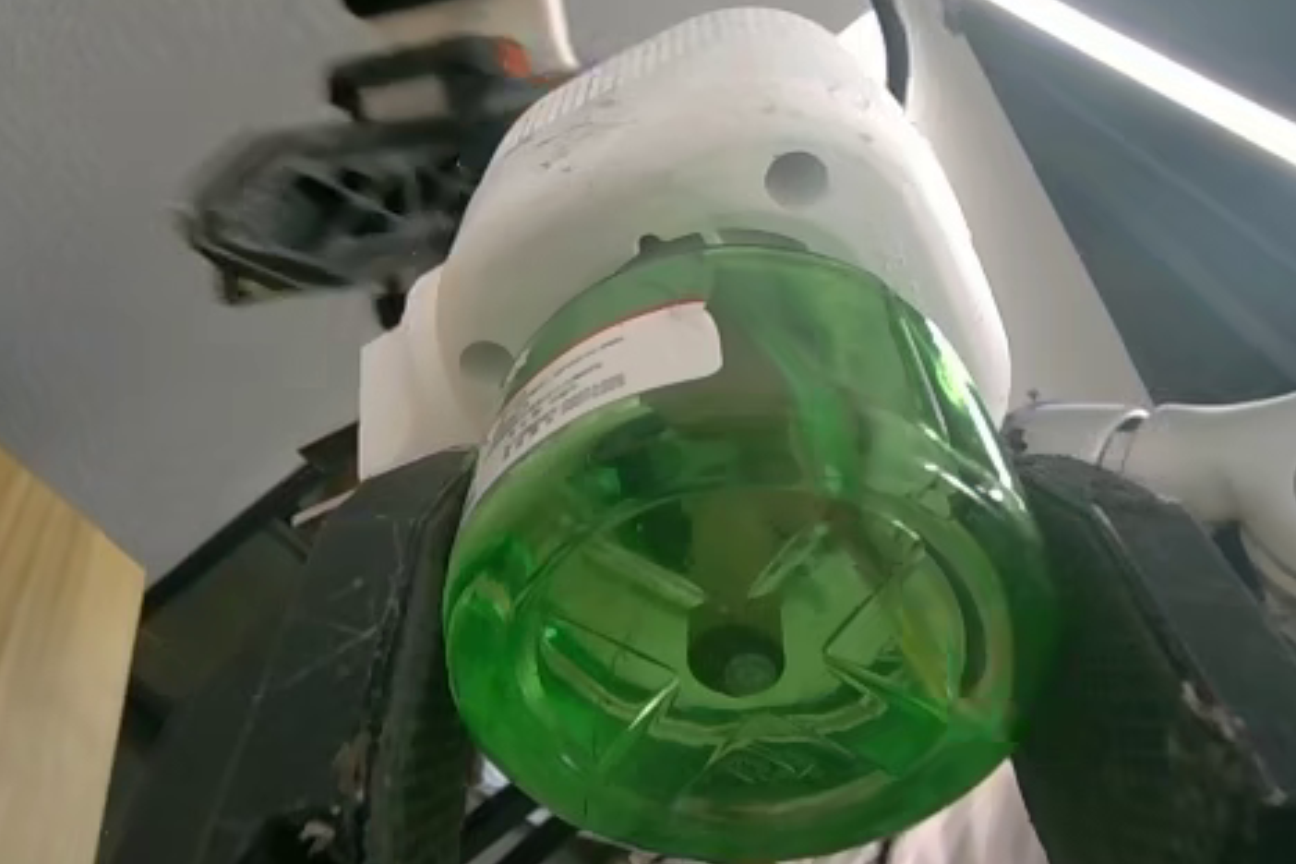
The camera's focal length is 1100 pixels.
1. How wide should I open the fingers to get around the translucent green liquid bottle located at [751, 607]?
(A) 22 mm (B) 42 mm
B
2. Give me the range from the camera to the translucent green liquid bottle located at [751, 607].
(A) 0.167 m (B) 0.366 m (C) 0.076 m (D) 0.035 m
C
